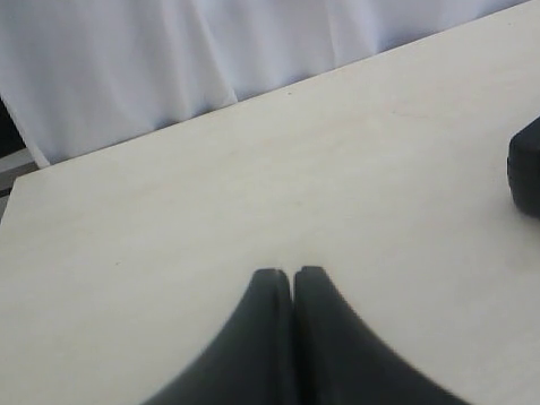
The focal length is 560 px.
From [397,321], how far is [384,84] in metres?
0.349

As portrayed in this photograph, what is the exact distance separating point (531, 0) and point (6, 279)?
0.688 meters

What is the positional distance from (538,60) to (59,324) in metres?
0.522

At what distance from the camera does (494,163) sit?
454mm

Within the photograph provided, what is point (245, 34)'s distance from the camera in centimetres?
65.4

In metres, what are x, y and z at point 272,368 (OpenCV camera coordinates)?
(0.000, 0.023, 0.078)

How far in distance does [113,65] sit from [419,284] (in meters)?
0.437

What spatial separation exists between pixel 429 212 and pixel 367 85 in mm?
251

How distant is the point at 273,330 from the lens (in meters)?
0.088

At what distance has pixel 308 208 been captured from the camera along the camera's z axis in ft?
1.557

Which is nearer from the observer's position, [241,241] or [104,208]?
[241,241]

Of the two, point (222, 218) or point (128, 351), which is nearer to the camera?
point (128, 351)

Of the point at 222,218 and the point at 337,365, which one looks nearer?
the point at 337,365

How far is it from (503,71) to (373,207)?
0.246 metres

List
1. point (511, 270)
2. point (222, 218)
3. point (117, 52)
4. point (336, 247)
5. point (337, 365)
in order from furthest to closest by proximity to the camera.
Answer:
point (117, 52) → point (222, 218) → point (336, 247) → point (511, 270) → point (337, 365)

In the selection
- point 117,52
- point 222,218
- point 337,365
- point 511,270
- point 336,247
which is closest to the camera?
point 337,365

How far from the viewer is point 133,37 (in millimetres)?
623

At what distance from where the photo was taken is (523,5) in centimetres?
70.4

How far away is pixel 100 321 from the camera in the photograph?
1.420ft

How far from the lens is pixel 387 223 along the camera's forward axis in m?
0.431

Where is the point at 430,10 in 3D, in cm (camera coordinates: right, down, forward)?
(20.2, -24.1, 69.1)

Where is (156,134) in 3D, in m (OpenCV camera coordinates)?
(-0.138, -0.084, 0.683)

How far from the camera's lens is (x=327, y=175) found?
50.8 centimetres
